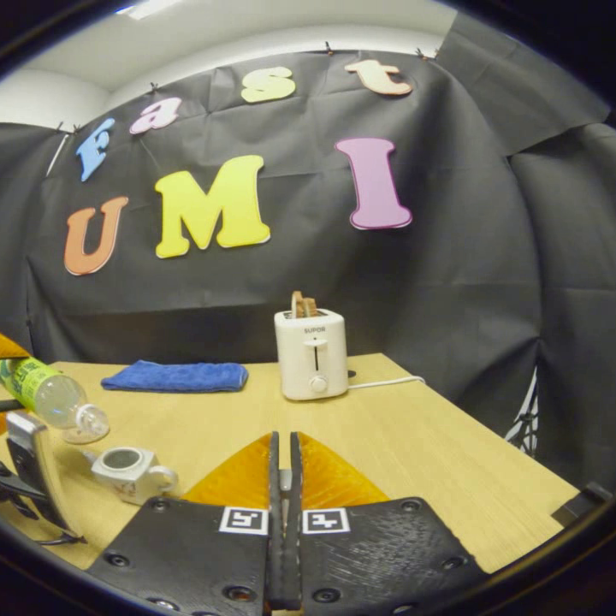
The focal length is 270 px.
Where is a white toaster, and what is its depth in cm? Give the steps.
Pixel: (310, 340)
Opposite edges: (278, 357), (345, 352)
Span in pixels = √((345 − 278)² + (357 − 352)²) = 67 px
Actual span ≈ 12.0 cm
Depth = focal length × actual span ÷ span in pixels = 270 × 12.0 ÷ 67 = 48.4 cm
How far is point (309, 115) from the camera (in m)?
0.643
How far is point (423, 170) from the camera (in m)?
0.578
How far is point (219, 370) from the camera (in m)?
0.633
